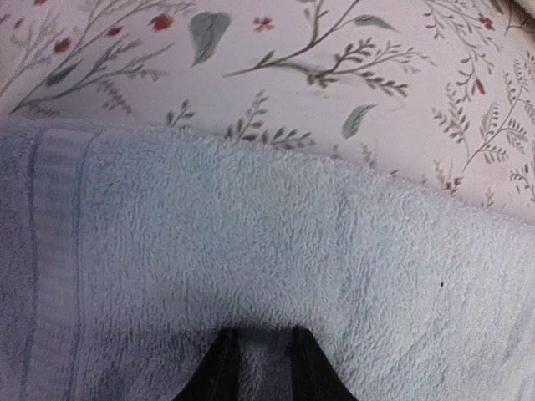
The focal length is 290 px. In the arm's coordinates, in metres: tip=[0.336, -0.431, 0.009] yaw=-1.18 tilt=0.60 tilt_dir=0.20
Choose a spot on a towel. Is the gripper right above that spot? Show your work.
Towel: at (149, 238)
Spot straight below the gripper: (265, 340)
Error right in the picture ≈ -0.039 m
Error up in the picture ≈ 0.037 m
Picture right, in the arm's axes = (cos(yaw), sin(yaw)) = (cos(-1.18), sin(-1.18)) = (0.381, -0.925)
Picture up, in the arm's axes = (-sin(yaw), cos(yaw)) = (0.925, 0.381)
Move = error right × picture right + error up × picture up = -0.039 × (0.381, -0.925) + 0.037 × (0.925, 0.381) = (0.019, 0.050) m
Goal = tip + move = (0.336, -0.431) + (0.019, 0.050) = (0.355, -0.381) m
Length of the move = √(0.019² + 0.050²) = 0.053 m
Lined up (within 0.02 m)? 0.053 ≥ 0.02, so no
